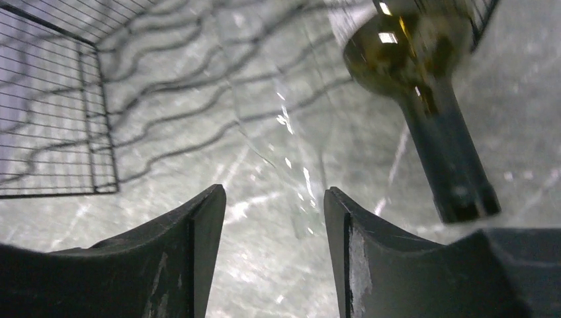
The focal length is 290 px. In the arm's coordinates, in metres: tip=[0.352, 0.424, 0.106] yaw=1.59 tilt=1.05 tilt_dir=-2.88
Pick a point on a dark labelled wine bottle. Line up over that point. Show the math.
Dark labelled wine bottle: pixel (403, 52)
Spot straight below the gripper: (324, 194)
Gap right in the image ≈ 0.067 m
Gap up in the image ≈ 0.078 m
Image right, in the arm's axes = (cos(yaw), sin(yaw)) = (cos(1.59), sin(1.59)) = (-0.019, 1.000)
Image up, in the arm's axes = (-sin(yaw), cos(yaw)) = (-1.000, -0.019)
Move = gap right * image right + gap up * image up = 0.067 * (-0.019, 1.000) + 0.078 * (-1.000, -0.019) = (-0.079, 0.066) m
New position = tip + move = (0.352, 0.424) + (-0.079, 0.066) = (0.273, 0.490) m
Length of the move = sqrt((-0.079)^2 + 0.066^2) = 0.103 m
Lined up before the move (within 0.02 m)? 0.103 >= 0.02, so no
